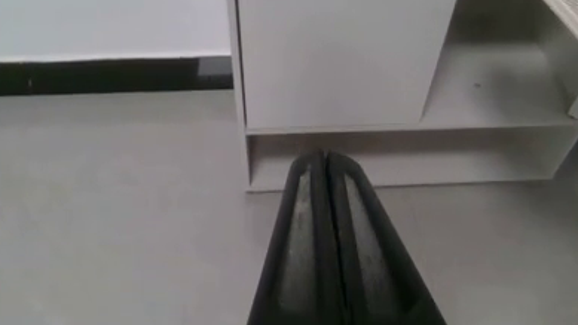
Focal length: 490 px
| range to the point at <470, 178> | 84.7cm |
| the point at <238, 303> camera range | 69.1cm |
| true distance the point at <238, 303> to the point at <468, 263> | 35.9cm |
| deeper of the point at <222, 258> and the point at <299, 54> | the point at <222, 258> |
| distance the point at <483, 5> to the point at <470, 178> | 30.8cm |
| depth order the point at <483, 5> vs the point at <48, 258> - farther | the point at <483, 5> |
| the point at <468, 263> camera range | 74.7cm |
